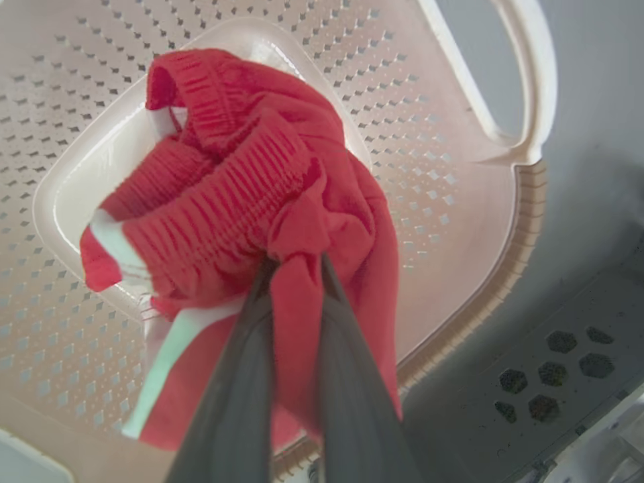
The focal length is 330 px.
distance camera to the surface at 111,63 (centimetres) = 16.0
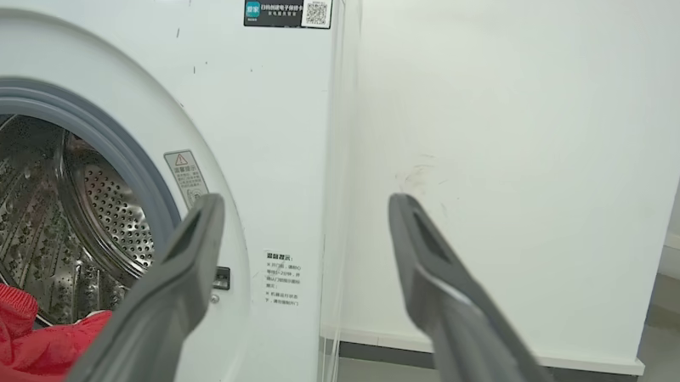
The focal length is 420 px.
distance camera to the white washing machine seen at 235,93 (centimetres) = 32.6
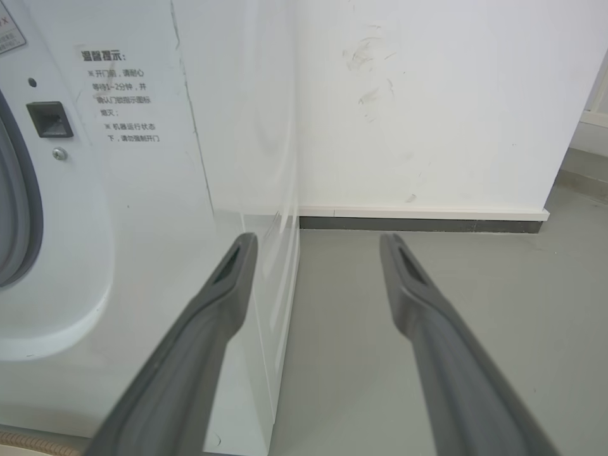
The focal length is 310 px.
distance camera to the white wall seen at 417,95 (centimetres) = 72.4
